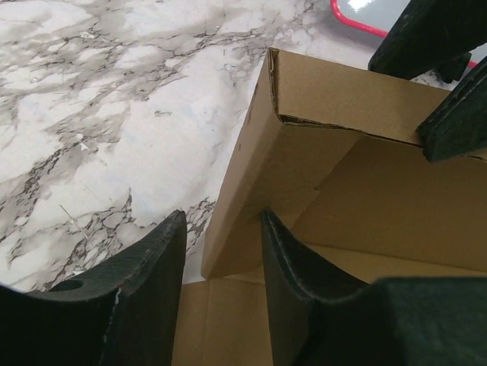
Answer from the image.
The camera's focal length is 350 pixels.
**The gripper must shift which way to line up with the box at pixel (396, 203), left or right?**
Right.

